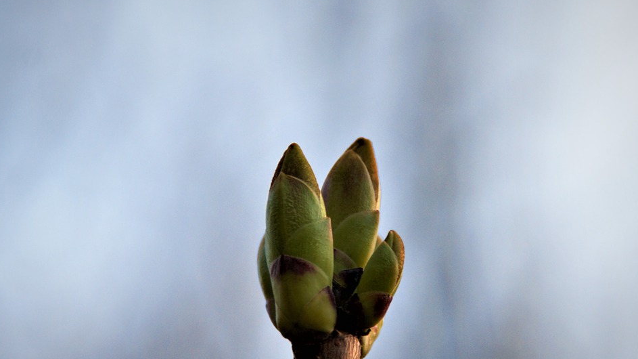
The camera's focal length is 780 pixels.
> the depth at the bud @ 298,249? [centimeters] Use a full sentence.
The range from the camera to the bud @ 298,249 is 5.2 cm.
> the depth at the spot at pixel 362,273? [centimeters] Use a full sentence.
The range from the camera to the spot at pixel 362,273 is 5.6 cm.
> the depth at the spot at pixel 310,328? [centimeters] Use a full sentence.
The range from the camera to the spot at pixel 310,328 is 5.2 cm.
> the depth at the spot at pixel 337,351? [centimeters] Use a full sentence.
The range from the camera to the spot at pixel 337,351 is 5.5 cm.
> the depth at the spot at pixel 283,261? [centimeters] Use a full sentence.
The range from the camera to the spot at pixel 283,261 is 5.2 cm.
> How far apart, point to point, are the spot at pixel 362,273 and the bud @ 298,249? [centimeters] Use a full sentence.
The actual distance between the spot at pixel 362,273 and the bud @ 298,249 is close to 0.6 cm.
